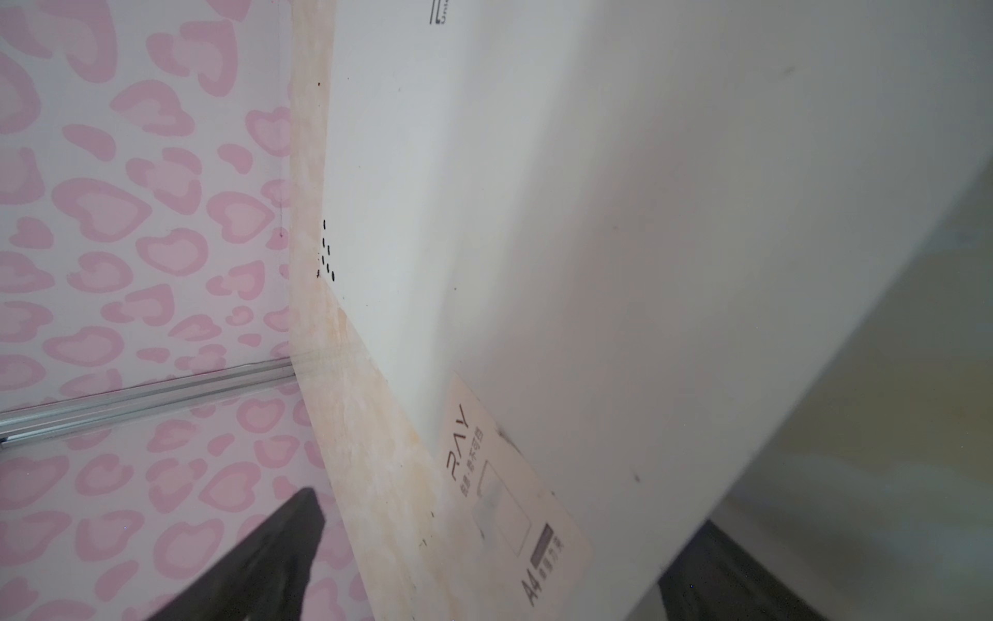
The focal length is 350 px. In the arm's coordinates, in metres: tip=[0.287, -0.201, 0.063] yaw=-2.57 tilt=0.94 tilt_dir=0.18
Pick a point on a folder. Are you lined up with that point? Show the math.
Folder: pixel (537, 242)
Where the gripper would land if lowered vertically: (546, 473)
Error right in the picture: about -0.005 m
Error up in the picture: about 0.068 m
Picture right, in the arm's axes = (cos(yaw), sin(yaw)) = (cos(-2.57), sin(-2.57)) = (-0.841, -0.541)
Picture up, in the arm's axes = (-sin(yaw), cos(yaw)) = (0.541, -0.841)
Move = error right * picture right + error up * picture up = -0.005 * (-0.841, -0.541) + 0.068 * (0.541, -0.841) = (0.041, -0.054) m
New position = tip + move = (0.287, -0.201) + (0.041, -0.054) = (0.328, -0.255) m
Distance to move = sqrt(0.041^2 + (-0.054)^2) = 0.068 m
Lined up (within 0.02 m)? 0.068 >= 0.02, so no
